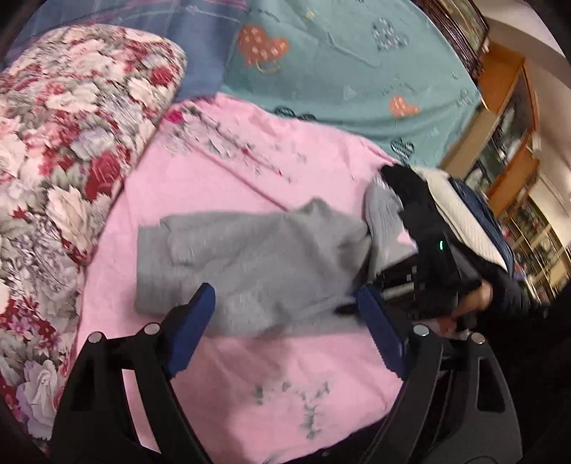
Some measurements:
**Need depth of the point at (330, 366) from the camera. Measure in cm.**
That's 20.5 cm.

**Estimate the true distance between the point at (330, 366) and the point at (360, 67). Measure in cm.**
My estimate is 78.7 cm.

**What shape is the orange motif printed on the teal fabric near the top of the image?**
Heart-shaped

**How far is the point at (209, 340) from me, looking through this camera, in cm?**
Somewhere near 18.5 cm.

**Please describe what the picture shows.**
A wide-angle view shows a grey garment spread on a pink patterned sheet, with floral and teal fabrics around it, dark gripper fingers in the foreground and a black robotic gripper at the right.

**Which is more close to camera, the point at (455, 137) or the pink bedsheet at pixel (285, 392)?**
The closer one is the pink bedsheet at pixel (285, 392).

